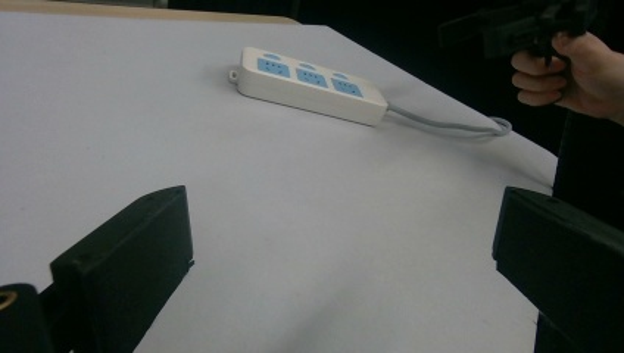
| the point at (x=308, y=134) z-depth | 31.0 centimetres |
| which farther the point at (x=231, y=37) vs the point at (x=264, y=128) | The point at (x=231, y=37) |
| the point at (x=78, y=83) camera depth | 25.4 centimetres |
